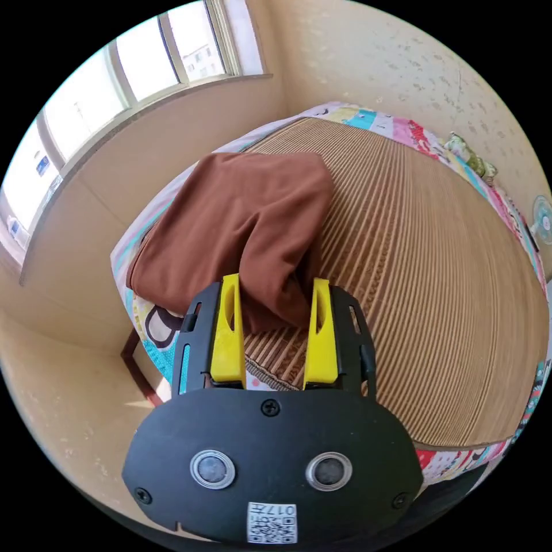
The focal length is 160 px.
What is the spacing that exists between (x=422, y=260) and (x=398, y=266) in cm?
7.0

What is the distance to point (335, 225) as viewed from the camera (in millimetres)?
298

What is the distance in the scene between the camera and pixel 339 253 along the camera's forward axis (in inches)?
10.74

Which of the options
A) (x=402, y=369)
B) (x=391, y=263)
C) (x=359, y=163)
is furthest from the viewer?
(x=359, y=163)

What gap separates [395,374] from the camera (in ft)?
0.608

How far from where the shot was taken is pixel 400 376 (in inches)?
7.14

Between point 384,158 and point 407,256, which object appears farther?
point 384,158

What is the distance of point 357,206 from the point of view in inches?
12.33

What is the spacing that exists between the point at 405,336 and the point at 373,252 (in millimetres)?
158

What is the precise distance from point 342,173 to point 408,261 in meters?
0.291

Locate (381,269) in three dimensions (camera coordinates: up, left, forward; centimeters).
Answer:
(2.3, -18.2, 25.3)

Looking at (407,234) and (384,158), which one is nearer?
(407,234)

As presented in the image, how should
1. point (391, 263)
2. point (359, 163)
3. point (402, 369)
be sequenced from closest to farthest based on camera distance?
point (402, 369), point (391, 263), point (359, 163)

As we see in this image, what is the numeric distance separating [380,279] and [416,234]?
6.47 inches

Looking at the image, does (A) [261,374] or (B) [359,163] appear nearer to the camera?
(A) [261,374]

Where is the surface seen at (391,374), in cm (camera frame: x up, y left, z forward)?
(-13.8, -17.1, 18.7)

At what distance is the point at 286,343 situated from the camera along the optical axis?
0.218m

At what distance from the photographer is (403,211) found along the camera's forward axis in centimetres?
29.8

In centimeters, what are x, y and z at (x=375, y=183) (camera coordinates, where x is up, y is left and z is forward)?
(27.0, -26.3, 34.4)

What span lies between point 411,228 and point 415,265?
10.1 cm

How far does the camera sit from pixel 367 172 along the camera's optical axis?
0.364m

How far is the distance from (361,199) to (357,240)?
0.420 ft

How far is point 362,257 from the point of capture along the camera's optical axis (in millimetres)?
266
